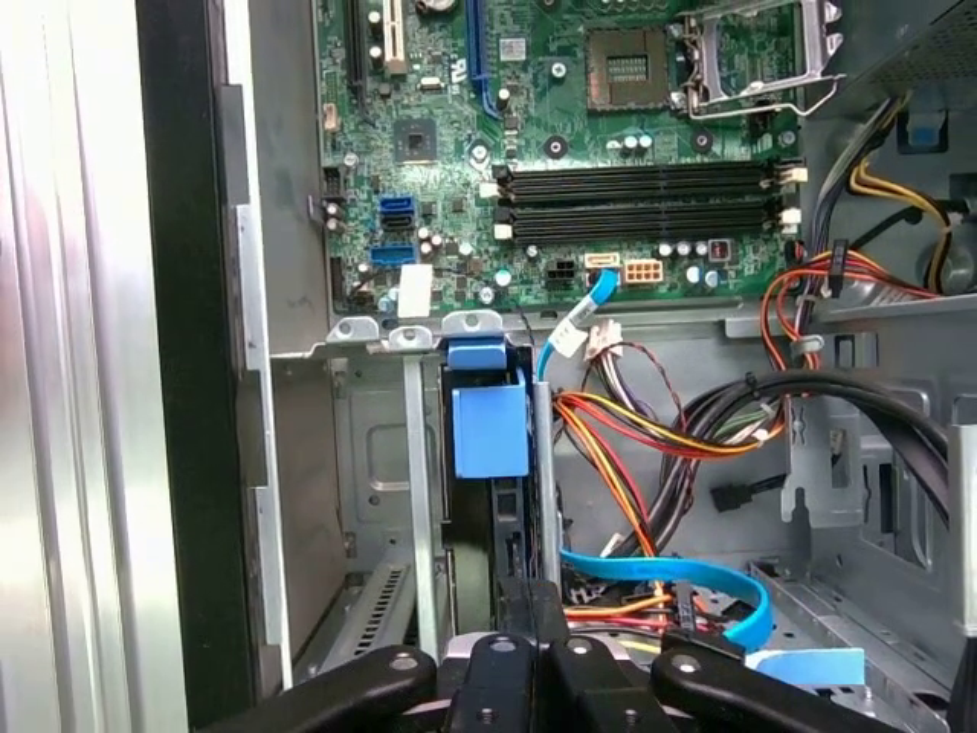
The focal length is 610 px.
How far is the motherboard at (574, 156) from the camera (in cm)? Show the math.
True span ≈ 24.4 cm
Edges: (322, 156), (796, 156)
Span in pixels = 796 - 322 = 474 px
Depth = focal length * true span / span in pixels = 610 * 24.4 / 474 = 31.4 cm
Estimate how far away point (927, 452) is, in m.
0.215
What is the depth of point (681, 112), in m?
0.307
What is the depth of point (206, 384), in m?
0.159
